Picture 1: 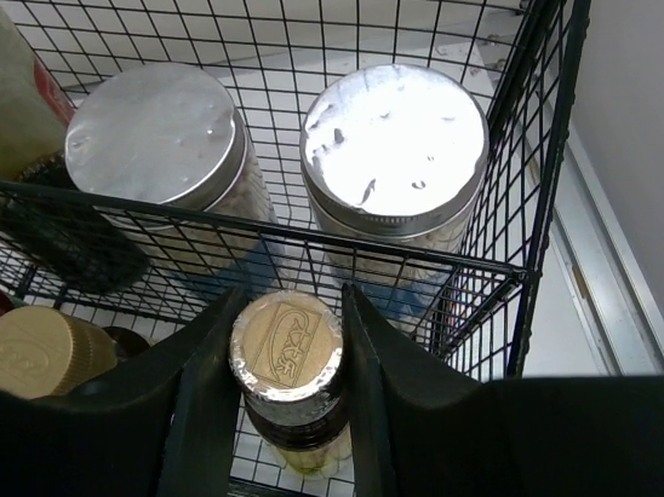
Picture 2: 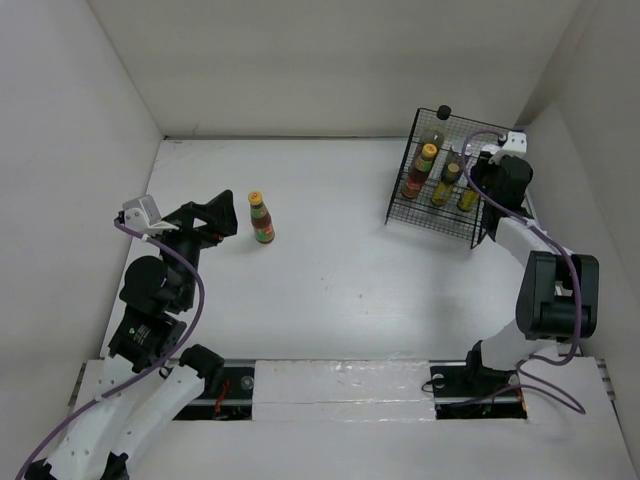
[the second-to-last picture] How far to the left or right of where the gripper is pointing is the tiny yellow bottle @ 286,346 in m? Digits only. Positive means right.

-0.001

